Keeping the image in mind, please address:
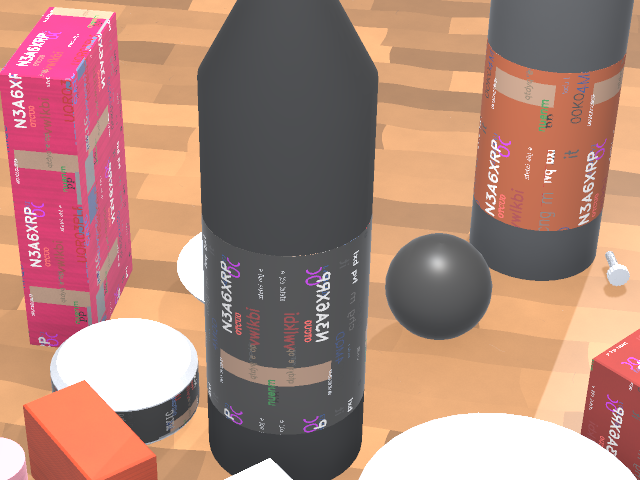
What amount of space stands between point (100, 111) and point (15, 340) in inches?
6.26

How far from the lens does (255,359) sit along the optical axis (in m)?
0.737

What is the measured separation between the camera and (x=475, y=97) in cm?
117.6

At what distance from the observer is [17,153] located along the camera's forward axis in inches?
31.90

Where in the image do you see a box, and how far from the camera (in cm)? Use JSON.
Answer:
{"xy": [68, 171], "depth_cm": 81.2}

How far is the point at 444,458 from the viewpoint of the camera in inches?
31.25

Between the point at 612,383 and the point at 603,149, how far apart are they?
199 millimetres

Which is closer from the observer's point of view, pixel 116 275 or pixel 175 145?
pixel 116 275

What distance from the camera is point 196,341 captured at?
0.893 m

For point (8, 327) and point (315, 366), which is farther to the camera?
point (8, 327)

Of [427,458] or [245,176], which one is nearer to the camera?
[245,176]

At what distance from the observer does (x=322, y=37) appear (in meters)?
0.657

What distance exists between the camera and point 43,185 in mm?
820

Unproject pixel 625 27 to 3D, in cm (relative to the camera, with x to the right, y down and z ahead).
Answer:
(18.8, -13.1, 87.5)

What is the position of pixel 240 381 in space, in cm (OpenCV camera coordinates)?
(-4.2, 7.4, 75.0)

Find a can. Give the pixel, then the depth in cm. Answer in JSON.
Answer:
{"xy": [134, 373], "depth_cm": 81.0}

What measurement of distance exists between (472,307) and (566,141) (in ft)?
0.409

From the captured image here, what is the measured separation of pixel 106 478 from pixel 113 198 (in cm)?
23.0

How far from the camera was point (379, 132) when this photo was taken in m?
1.123
